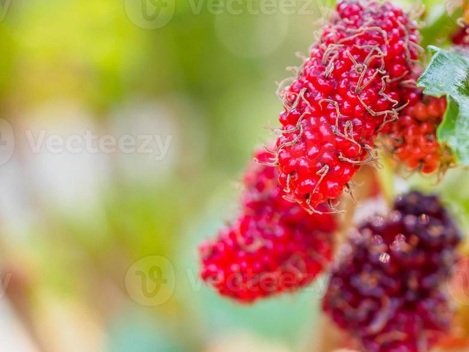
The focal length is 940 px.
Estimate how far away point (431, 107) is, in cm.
11.0
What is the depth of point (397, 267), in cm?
13.4
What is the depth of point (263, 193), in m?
0.130
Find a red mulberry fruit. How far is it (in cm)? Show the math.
Position in the image: (344, 98)
Endpoints: (295, 199), (390, 3)
Size in the image = sqrt((390 - 295)**2 + (199 - 3)**2) = 218 px
Real size ~ 2.5 cm
Depth = focal length * real size / size in the image = 940 * 2.5 / 218 = 10.8 cm
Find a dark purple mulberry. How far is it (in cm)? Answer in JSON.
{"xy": [396, 283], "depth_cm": 13.4}
